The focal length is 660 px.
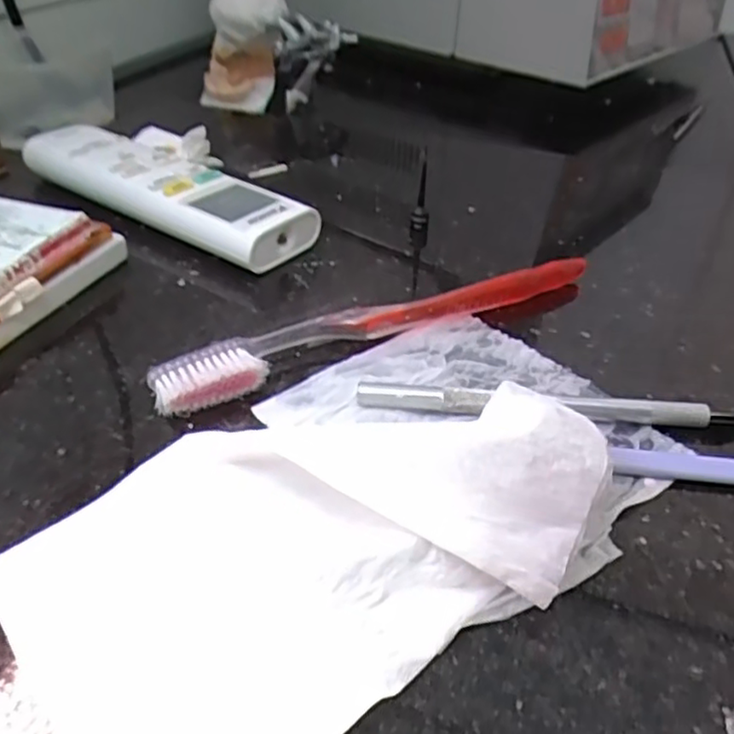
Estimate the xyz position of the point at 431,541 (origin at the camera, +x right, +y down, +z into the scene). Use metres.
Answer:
(0.016, 0.043, 0.162)

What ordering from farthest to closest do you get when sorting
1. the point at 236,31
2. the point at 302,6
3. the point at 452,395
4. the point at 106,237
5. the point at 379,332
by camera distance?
the point at 302,6 → the point at 236,31 → the point at 106,237 → the point at 379,332 → the point at 452,395

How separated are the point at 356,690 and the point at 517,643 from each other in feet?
0.13

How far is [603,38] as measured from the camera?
573mm

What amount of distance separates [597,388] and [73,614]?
0.18m

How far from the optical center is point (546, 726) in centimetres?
14.4

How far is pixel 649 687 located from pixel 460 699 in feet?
0.14

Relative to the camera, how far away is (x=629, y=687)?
15.1cm

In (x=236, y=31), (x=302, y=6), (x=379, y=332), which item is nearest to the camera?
(x=379, y=332)

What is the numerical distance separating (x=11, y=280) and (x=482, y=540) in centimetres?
19.7

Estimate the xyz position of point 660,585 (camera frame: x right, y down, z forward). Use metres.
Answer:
(0.077, 0.057, 0.173)

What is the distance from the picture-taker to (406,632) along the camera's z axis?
157 millimetres

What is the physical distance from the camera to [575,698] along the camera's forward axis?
0.15 m

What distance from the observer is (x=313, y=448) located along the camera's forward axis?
0.18 m

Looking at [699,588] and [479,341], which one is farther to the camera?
[479,341]

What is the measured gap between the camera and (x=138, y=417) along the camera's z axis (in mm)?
218

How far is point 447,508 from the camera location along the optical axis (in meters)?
0.17

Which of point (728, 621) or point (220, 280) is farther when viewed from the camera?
point (220, 280)

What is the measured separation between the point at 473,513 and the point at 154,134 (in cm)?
32.2

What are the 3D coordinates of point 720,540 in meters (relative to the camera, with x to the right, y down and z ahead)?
(0.099, 0.048, 0.185)

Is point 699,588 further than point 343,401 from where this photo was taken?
No

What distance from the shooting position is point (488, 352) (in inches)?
9.94

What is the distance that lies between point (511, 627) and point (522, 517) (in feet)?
0.09
